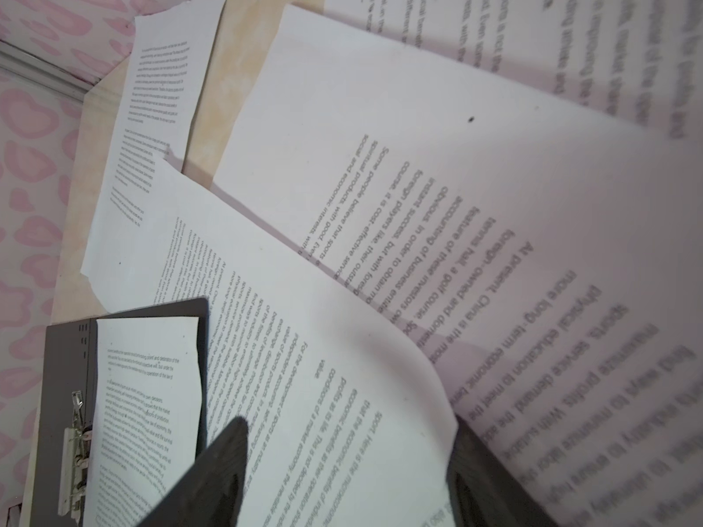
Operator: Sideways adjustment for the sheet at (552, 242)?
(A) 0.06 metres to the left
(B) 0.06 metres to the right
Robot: B
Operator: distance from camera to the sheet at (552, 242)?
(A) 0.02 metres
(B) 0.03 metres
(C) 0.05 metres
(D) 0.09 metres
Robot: D
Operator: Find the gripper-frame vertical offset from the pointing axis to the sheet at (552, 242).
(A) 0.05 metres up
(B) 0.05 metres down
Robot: A
